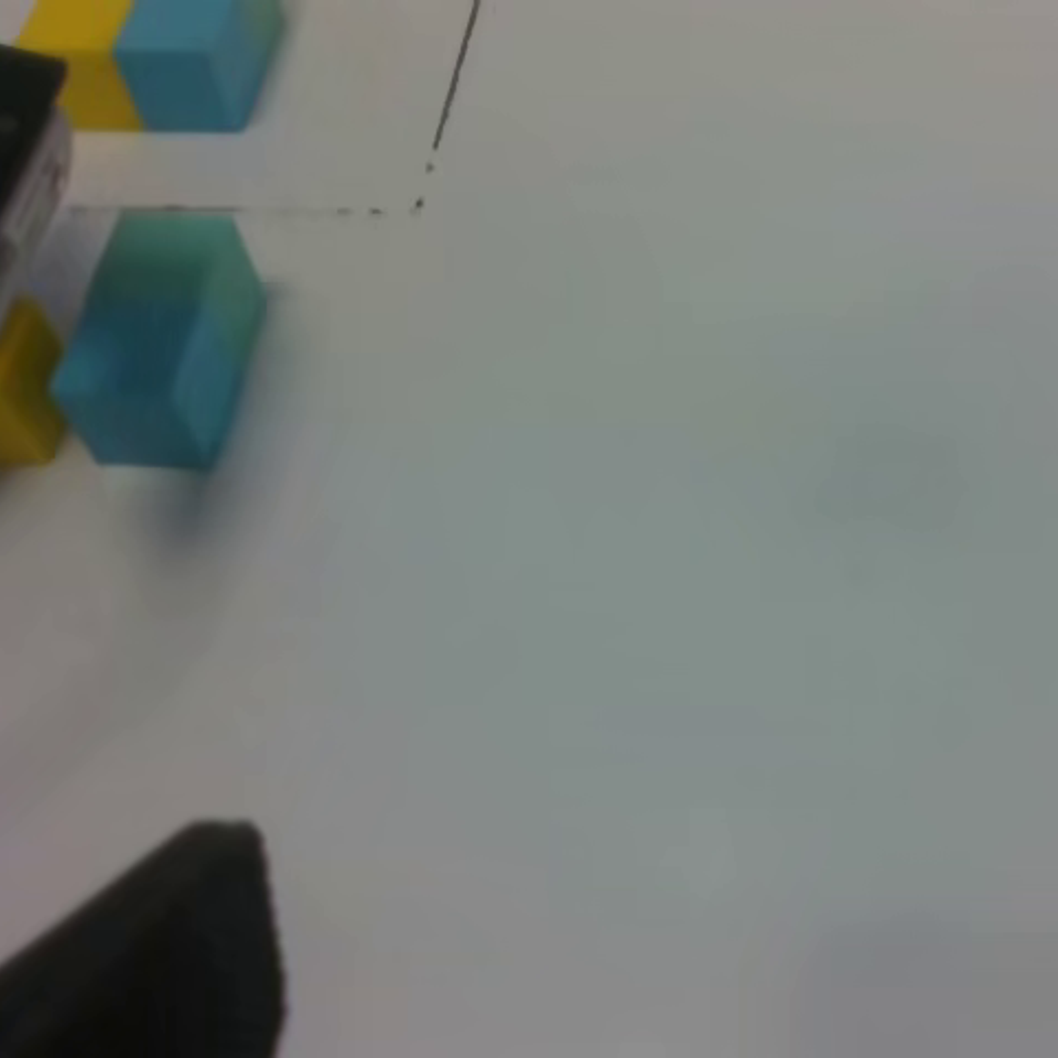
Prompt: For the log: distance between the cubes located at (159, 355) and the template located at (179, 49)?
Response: 155 mm

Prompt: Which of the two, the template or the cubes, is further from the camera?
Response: the template

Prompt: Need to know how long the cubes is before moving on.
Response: 90 mm

